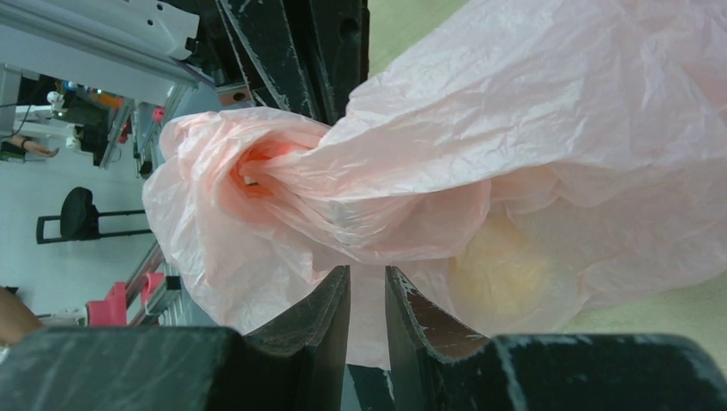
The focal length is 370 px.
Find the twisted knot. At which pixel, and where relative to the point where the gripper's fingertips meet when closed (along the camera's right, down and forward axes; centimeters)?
[283, 184], offset (-3.1, -3.6, -0.7)

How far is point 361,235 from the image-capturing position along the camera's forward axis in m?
0.138

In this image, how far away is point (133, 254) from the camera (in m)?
2.366

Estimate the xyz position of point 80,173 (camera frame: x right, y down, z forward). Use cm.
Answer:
(-194.6, -25.0, 246.5)

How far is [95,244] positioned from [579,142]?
9.180 feet

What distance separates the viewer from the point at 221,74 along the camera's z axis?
183 mm

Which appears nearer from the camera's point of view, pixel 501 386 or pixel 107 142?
pixel 501 386

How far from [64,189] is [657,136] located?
9.937 feet

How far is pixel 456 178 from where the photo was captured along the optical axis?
0.119 m

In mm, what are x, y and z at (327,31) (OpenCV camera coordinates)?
(-15, -65, 135)

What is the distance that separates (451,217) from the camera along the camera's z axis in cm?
14.9

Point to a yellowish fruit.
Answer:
(497, 265)

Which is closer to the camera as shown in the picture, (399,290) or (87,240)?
(399,290)

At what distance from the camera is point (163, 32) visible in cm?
38.0

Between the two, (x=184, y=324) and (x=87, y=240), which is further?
(x=87, y=240)

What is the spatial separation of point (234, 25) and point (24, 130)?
168.9cm

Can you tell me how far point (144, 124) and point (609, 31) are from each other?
1328mm

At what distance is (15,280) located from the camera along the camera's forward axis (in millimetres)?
1977

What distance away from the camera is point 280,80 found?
5.42 inches
